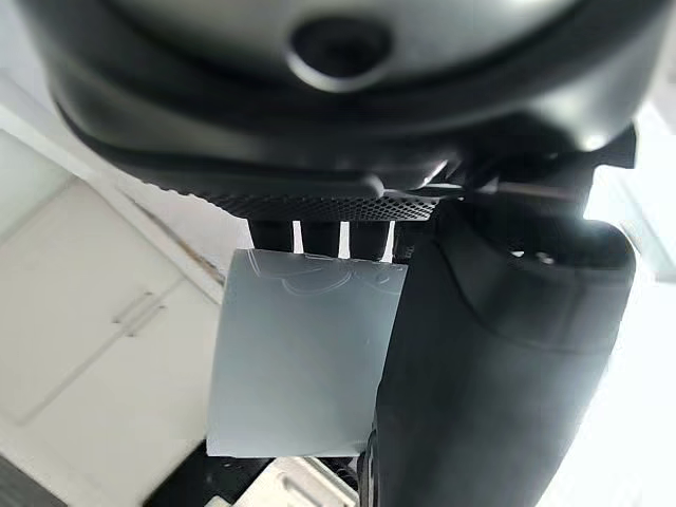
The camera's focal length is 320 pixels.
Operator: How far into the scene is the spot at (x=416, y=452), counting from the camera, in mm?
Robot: 74 mm.
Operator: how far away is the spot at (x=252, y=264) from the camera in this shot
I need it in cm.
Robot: 10.6 cm.
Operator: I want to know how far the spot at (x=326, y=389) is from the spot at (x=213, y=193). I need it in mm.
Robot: 62 mm.
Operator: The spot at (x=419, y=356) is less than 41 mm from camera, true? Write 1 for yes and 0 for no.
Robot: 0
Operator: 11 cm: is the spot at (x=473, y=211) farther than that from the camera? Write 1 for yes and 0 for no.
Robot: 0
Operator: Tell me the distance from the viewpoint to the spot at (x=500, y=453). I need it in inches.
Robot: 2.6 in.
